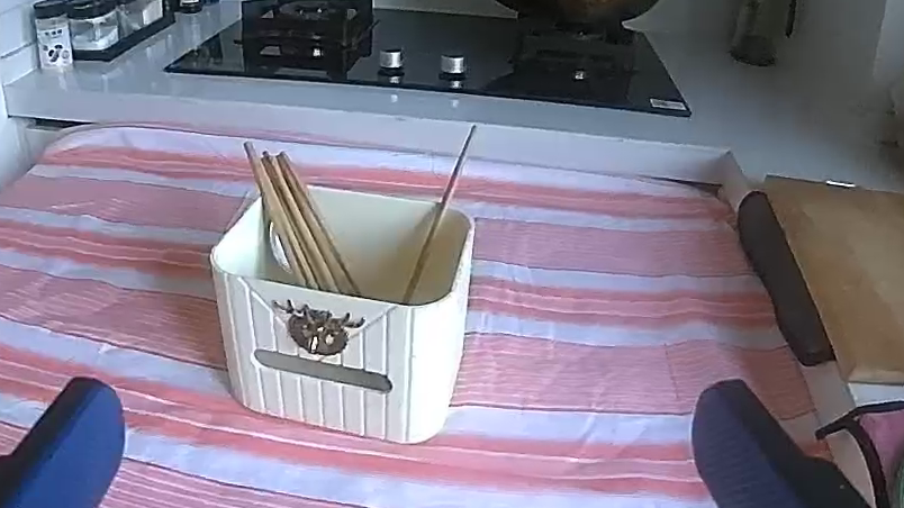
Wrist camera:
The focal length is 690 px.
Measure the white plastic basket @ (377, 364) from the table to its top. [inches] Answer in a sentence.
In this pose, the height of the white plastic basket @ (377, 364) is 4.8 inches.
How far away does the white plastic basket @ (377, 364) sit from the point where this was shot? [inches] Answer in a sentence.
From where the picture was taken, the white plastic basket @ (377, 364) is about 16.9 inches away.
